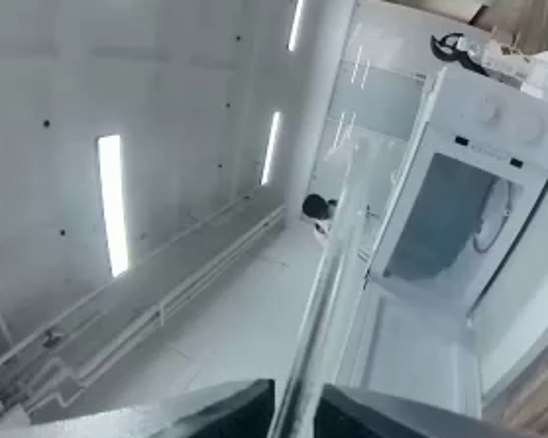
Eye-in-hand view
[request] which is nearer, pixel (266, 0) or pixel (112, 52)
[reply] Pixel (112, 52)
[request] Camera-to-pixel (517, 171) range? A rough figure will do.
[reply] About 0.4 m
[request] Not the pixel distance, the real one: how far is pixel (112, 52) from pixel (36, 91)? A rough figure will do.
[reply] About 0.8 m
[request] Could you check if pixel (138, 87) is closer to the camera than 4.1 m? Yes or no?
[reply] Yes
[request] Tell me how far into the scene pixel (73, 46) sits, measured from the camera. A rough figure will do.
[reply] About 1.9 m
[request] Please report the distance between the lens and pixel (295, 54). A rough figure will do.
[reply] About 4.4 m
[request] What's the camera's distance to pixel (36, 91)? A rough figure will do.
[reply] About 1.7 m
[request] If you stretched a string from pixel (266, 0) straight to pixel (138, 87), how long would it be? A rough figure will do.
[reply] About 2.5 m
